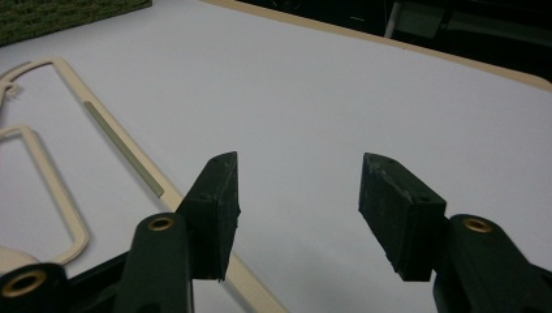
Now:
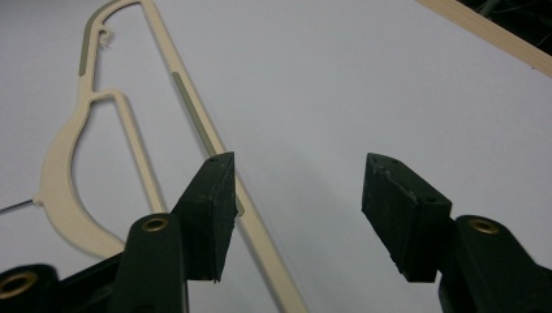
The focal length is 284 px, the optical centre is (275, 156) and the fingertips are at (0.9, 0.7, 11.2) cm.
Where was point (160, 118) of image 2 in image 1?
[73, 140]
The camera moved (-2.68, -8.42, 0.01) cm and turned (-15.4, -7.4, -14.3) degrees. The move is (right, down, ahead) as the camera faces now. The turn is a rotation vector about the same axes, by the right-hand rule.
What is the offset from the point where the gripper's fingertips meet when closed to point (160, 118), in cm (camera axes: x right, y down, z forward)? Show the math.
Match in image 1: (73, 140)
Lens distortion: small
With the camera's turn undone = (73, 140) rotated by (15.4, 7.4, 14.3) degrees = (131, 19)
Parallax in y = 19 - 118 = -99 px
Pixels from centre = 19 - 156 = -137 px
Depth = (focal length · move down - pixels from centre · move ahead) / parallax = (284 · (-8.42) - (-137) · 0.01) / (-99) = (-2391.28 - (-1.37)) / (-99) = -2389.91 / (-99) = 24.1 cm
Right of the camera = (x - centre x) · depth / focal length = (160 - 275) · 24.1 / 284 = -9.8 cm
Down from the camera = (y - centre y) · depth / focal length = (118 - 156) · 24.1 / 284 = -3.2 cm
From the fingertips = (right, down, depth) - fingertips = (-9.8, -3.2, 24.1) - (0.9, 0.7, 11.2) = (-10.7, -3.9, 12.9) cm
Would the fingertips close on that exact spot? no
